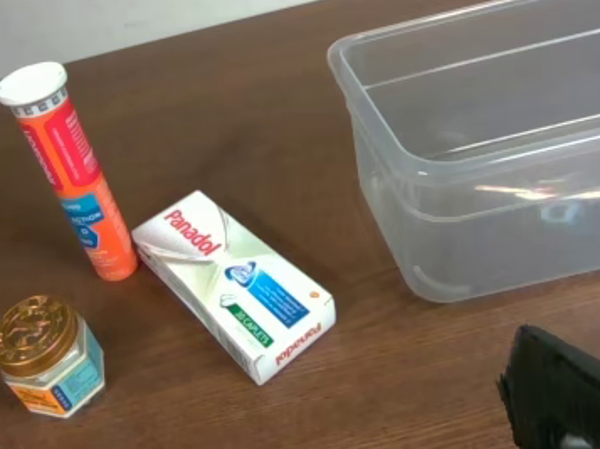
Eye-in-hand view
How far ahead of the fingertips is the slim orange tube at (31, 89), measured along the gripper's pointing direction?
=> 17.5 cm
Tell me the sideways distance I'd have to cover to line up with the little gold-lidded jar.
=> 8.9 cm left
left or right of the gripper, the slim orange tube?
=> Left
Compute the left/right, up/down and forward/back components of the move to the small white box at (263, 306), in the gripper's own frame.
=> 0.8 cm right, 10.7 cm down and 13.9 cm forward
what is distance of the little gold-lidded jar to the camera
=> 24.3 cm
